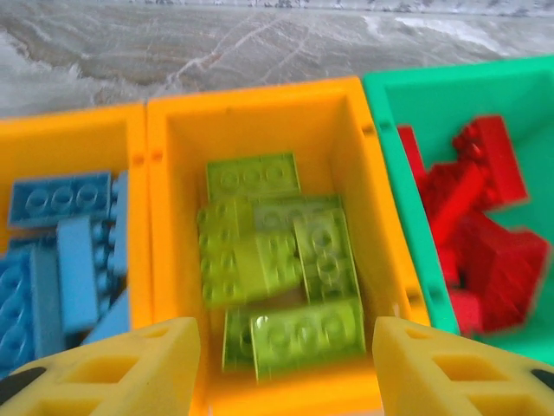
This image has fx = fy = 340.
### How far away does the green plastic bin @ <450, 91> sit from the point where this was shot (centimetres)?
20.1

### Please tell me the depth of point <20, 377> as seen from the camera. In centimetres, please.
6.1

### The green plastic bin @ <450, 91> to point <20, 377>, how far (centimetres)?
22.8

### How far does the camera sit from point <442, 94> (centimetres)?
20.3

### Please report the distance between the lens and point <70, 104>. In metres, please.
0.271

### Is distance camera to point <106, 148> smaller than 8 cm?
no

